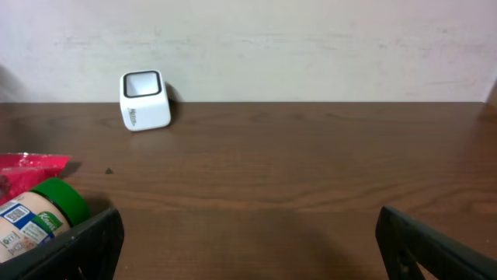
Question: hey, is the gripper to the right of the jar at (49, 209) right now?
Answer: yes

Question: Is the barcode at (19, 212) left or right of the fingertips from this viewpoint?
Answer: left

